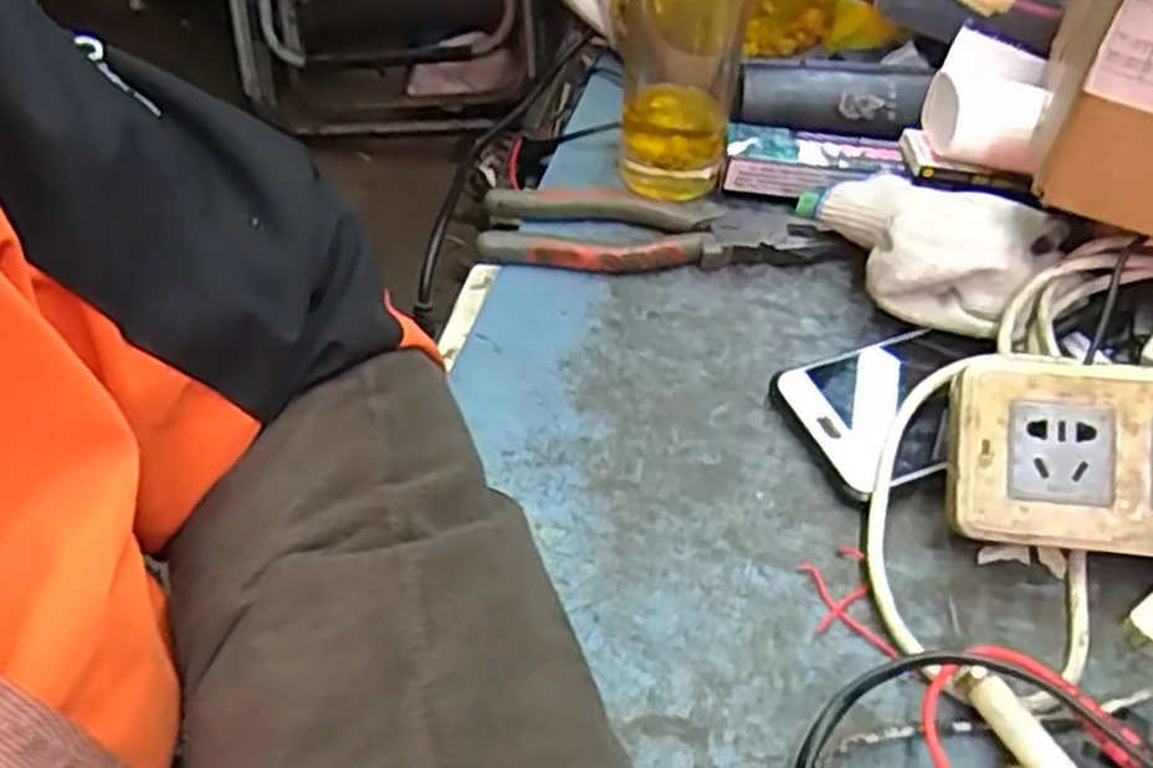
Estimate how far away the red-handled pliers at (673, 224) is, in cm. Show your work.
Edge pixels: (474, 246), (845, 246)
True span parallel to the image plane ≈ 19.8 cm
Span in the image = 845 − 474 = 371 px
Focal length ≈ 990 px
Depth = focal length × true span / span in the image = 990 × 19.8 / 371 = 52.8 cm
